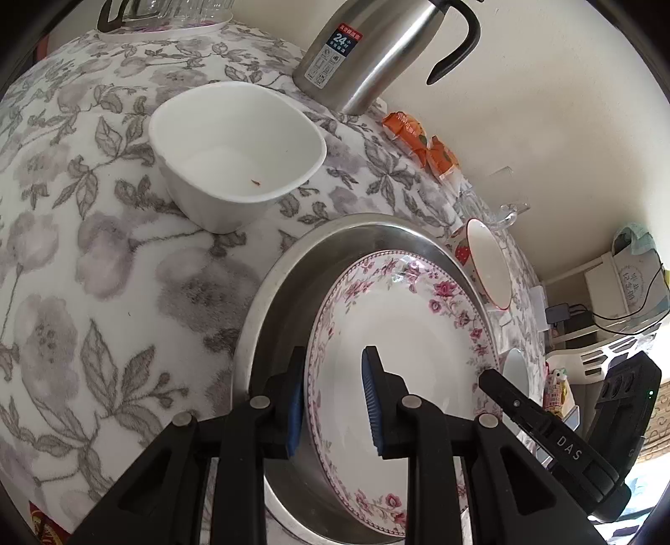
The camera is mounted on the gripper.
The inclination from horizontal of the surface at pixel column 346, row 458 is 19 deg.
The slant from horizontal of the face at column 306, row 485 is 12 deg.
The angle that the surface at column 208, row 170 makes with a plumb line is 89 deg.
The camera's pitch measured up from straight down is 38 deg.
